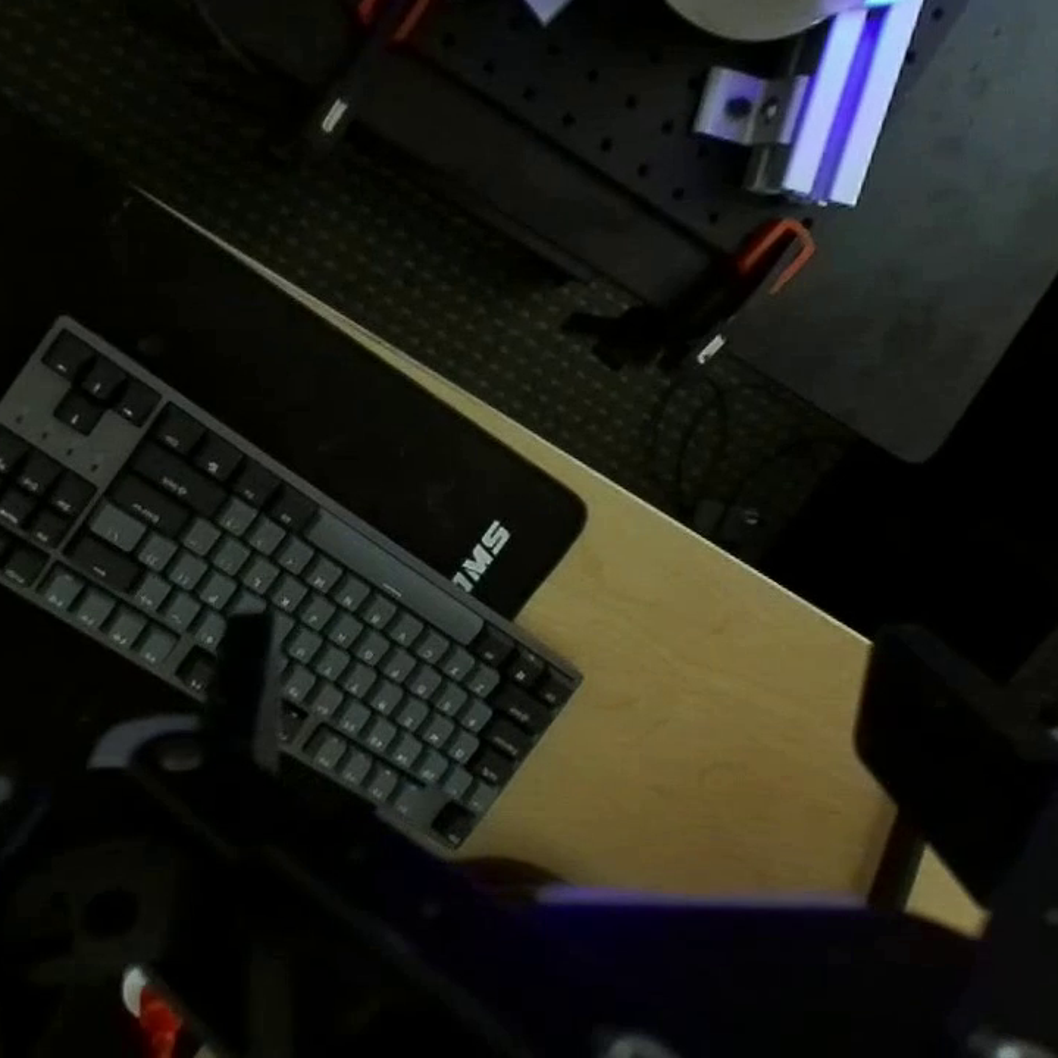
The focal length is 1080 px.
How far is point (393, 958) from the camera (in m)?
0.080
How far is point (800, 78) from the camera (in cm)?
55.4
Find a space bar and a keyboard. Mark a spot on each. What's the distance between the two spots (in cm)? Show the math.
Space bar: at (422, 597), depth ~ 59.7 cm
Keyboard: at (122, 512), depth ~ 55.9 cm
Difference in the image plane ~ 16.4 cm
Depth difference = 59.7 - 55.9 = 3.8 cm
Total distance = sqrt(difference in the image plane**2 + depth difference**2) = sqrt(16.4**2 + 3.8**2) = 16.8 cm
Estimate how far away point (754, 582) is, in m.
0.656
